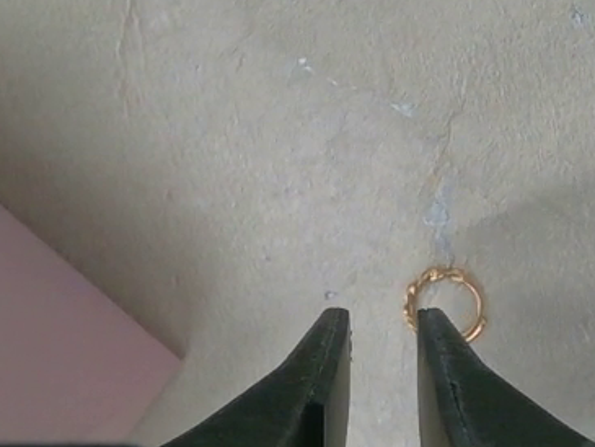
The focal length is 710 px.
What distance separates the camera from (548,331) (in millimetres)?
173

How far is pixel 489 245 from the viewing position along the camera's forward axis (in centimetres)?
17.4

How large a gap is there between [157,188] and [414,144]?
72 millimetres

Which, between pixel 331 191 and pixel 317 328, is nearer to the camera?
pixel 317 328

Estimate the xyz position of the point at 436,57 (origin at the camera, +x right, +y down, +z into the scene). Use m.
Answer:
(0.034, -0.040, 0.170)

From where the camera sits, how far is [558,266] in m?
0.169

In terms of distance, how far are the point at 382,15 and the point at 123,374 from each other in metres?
0.112

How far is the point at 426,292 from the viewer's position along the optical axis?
0.181 meters

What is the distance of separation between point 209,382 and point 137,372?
0.074 ft

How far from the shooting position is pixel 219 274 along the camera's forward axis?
199 millimetres

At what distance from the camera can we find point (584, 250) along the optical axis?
16.7 cm

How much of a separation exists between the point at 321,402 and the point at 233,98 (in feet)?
0.364

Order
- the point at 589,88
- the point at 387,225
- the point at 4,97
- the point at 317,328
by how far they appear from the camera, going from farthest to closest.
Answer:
the point at 4,97 → the point at 387,225 → the point at 589,88 → the point at 317,328

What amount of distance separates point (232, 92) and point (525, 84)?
0.244 ft

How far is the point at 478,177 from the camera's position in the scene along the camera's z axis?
172 millimetres

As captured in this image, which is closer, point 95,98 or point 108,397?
point 108,397

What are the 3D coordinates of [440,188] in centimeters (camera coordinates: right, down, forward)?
(3.6, -0.9, 17.5)

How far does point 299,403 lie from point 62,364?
0.102 m

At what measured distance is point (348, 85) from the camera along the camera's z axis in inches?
7.02

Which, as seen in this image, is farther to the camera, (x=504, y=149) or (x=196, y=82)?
(x=196, y=82)

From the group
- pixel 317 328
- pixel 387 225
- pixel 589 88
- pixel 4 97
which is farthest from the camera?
pixel 4 97

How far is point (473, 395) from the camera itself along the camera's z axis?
0.093 metres

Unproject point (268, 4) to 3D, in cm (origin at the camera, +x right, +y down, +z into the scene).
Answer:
(-0.7, -5.5, 18.1)
